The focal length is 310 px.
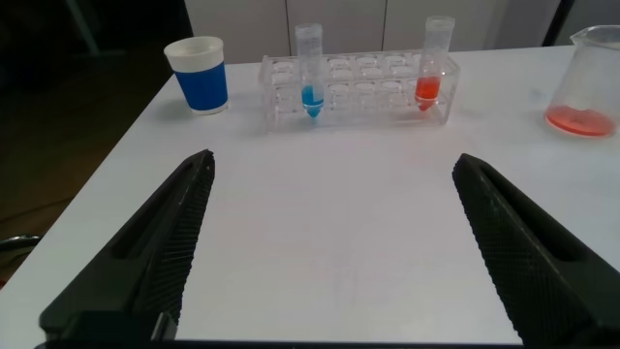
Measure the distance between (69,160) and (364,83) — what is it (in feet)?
6.247

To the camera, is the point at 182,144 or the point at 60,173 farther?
the point at 60,173

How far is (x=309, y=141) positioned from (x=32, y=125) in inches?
95.02

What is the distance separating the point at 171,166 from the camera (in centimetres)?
37.6

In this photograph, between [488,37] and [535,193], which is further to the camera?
[488,37]

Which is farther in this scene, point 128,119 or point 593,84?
point 128,119

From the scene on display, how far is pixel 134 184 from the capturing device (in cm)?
35.3

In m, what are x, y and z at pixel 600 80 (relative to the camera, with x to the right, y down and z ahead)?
(0.319, -0.100, 0.335)

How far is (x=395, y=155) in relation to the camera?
36.5 cm

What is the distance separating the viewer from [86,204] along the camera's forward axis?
33.4cm

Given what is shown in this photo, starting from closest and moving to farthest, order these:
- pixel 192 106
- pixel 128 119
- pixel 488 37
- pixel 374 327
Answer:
1. pixel 374 327
2. pixel 192 106
3. pixel 488 37
4. pixel 128 119

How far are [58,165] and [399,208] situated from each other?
198.8 centimetres

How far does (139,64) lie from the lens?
2656 mm

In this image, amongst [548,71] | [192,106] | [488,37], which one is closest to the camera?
[192,106]

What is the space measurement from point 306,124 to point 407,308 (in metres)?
0.265

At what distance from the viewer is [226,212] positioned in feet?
1.028

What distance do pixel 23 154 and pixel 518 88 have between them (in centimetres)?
233.2

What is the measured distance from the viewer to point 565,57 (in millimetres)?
538

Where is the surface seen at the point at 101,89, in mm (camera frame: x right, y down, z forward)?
(-1534, -631, 2346)

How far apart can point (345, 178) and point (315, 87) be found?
12.5 cm

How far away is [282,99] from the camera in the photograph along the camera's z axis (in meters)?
0.412

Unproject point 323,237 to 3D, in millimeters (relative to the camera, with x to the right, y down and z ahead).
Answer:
(17, 58, 284)

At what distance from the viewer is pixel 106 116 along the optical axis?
2.037 meters
